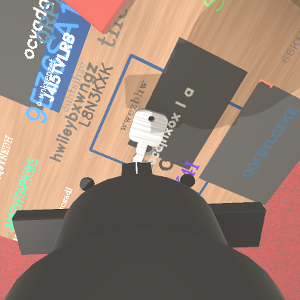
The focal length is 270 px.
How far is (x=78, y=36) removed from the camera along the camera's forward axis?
0.494 feet

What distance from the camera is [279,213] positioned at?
108.9 centimetres

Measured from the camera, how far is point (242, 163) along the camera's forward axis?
0.190 meters

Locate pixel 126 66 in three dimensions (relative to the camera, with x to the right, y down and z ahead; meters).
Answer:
(-0.014, -0.049, 0.159)

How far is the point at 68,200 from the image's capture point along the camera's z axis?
7.58 inches

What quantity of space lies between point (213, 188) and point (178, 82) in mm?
80

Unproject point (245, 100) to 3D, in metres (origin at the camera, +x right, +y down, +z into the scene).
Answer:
(0.059, -0.031, 0.172)

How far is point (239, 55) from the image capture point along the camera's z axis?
0.161m

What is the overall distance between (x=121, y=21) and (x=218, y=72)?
64mm

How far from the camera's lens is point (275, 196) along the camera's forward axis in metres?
1.056

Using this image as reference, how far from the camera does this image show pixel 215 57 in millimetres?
161

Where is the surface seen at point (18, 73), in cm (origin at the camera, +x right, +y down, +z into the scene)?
(-7.8, -4.5, 15.6)

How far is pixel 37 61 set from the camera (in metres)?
0.154

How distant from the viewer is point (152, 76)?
0.162m
